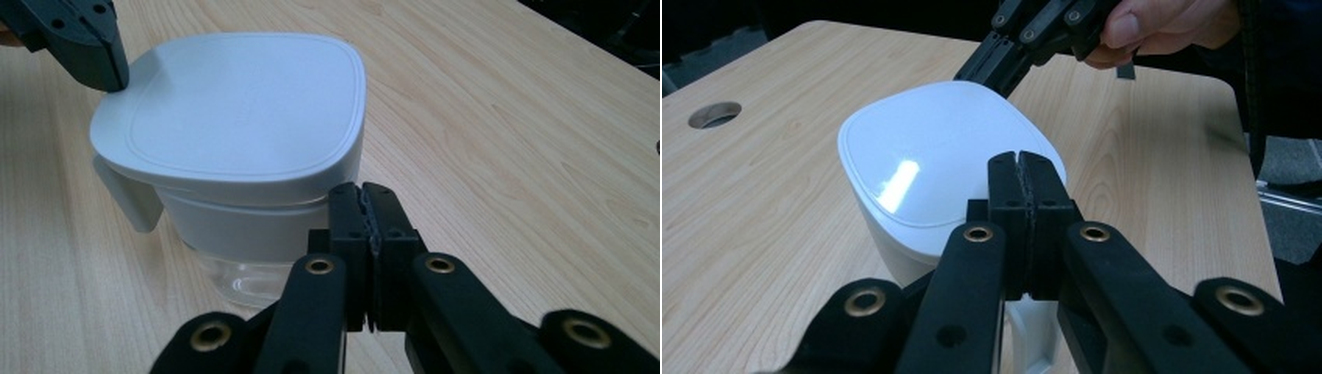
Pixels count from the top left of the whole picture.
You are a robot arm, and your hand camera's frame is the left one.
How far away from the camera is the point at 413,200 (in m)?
0.24

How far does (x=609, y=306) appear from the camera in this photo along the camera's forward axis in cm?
19.8

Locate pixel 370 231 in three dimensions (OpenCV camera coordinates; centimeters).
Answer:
(1.0, 1.1, 8.4)

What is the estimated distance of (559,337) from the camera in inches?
2.09

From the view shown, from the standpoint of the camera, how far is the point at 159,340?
174mm

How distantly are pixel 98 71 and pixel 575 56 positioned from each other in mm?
429

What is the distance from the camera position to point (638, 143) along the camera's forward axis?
0.928 feet

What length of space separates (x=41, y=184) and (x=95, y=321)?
0.368ft

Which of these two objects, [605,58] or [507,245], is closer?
[507,245]

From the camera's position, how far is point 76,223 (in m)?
0.21

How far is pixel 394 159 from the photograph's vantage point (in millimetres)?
257

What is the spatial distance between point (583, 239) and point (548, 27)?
0.949 ft

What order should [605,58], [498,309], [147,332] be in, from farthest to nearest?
[605,58], [147,332], [498,309]

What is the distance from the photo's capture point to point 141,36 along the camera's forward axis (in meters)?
0.34

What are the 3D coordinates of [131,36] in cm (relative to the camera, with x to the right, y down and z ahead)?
(-19.7, -14.9, 33.5)

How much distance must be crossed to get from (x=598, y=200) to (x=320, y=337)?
277 mm

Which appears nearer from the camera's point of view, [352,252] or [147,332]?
[352,252]
